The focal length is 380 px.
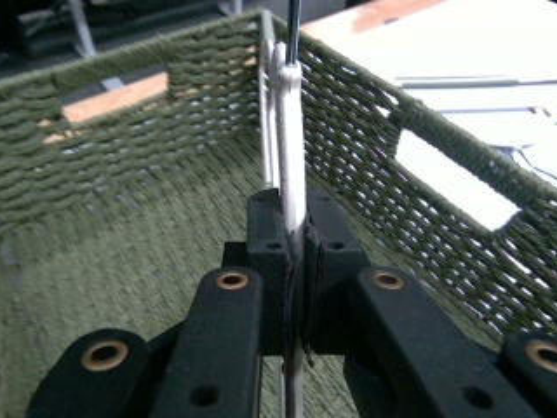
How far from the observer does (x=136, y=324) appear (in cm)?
24.5

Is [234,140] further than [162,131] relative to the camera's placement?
Yes

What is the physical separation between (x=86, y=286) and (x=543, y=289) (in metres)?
0.286

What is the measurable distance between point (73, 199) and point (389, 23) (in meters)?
0.535

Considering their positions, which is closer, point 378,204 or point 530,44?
point 378,204

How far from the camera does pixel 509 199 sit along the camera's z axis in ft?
0.684

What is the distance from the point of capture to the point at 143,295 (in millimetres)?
259

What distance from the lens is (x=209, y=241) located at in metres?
0.291

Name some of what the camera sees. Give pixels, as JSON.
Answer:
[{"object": "basket wall", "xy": [441, 164]}]

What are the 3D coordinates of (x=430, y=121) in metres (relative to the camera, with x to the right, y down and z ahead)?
(0.087, -0.051, 0.224)

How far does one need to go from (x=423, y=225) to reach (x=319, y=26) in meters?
0.435

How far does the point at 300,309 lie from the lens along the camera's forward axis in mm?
88

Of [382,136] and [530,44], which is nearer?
[382,136]

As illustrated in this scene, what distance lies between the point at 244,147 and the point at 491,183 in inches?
8.43

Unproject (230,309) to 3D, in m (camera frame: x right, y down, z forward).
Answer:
(-0.008, 0.017, 0.065)

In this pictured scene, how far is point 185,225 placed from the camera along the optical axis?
0.298 m

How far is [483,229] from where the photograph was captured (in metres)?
0.231

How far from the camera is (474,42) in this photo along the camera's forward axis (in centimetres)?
55.6
